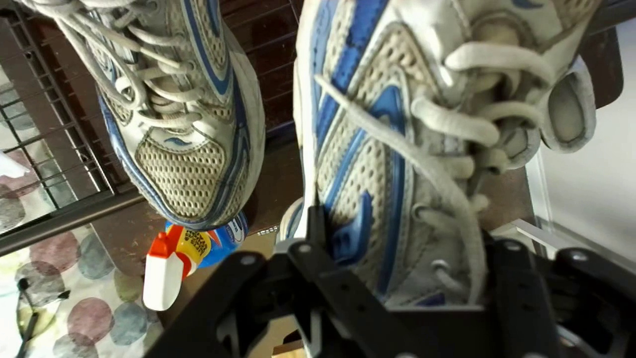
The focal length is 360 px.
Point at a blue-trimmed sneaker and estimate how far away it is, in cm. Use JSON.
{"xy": [157, 47], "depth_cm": 19.8}
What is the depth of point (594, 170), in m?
1.095
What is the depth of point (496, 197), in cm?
145.5
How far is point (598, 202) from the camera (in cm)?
112.3
